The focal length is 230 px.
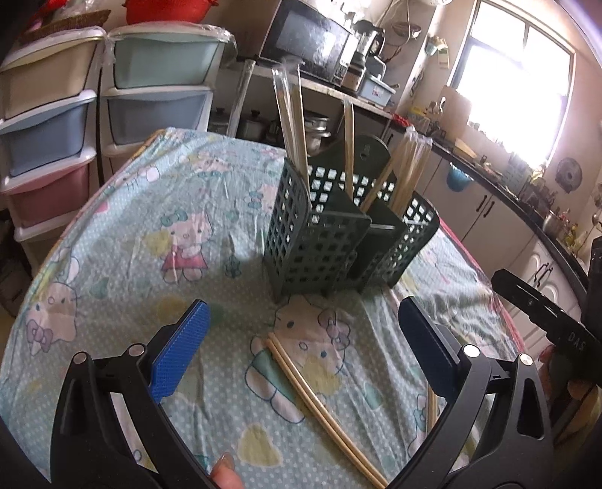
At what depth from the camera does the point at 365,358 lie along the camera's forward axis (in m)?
0.200

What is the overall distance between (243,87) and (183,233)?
52.3 cm

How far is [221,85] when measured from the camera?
0.828 meters

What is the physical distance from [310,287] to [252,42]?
73.6cm

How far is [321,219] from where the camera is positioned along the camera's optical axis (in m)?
0.179

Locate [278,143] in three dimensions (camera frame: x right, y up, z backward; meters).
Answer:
(-0.095, 0.431, -0.977)

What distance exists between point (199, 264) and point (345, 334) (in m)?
0.169

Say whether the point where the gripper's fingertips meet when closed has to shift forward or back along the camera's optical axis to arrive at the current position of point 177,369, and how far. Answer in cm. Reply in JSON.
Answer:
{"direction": "back", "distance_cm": 6.1}

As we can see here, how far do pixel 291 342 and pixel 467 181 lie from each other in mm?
1426

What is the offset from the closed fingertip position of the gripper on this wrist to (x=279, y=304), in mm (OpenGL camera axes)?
(-20, -29, -94)

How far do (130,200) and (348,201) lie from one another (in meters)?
0.291

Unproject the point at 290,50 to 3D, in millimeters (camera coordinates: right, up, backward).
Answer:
(-33, 626, -576)

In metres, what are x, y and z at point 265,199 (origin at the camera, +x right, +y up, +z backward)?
(-0.055, 0.065, -0.368)

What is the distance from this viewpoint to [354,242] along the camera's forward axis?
0.681 feet

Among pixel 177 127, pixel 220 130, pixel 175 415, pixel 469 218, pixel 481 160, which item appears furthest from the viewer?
pixel 481 160

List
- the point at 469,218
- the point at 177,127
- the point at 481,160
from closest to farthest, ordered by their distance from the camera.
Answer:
1. the point at 177,127
2. the point at 469,218
3. the point at 481,160

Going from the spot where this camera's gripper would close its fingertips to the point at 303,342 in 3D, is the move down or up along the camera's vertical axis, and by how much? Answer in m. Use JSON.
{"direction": "down", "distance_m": 0.059}

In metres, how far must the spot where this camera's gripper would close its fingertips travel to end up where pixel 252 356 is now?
0.085

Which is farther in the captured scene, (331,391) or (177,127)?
(177,127)

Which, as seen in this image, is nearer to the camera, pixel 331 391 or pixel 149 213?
pixel 331 391

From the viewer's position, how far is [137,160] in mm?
337

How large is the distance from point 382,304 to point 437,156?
1.390 meters

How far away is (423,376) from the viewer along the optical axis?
0.645 feet

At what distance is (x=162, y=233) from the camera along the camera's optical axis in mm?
243

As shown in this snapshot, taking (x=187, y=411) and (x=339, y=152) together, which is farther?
(x=339, y=152)

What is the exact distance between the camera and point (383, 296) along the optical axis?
27.9 centimetres

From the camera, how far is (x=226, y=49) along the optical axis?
48.6 cm
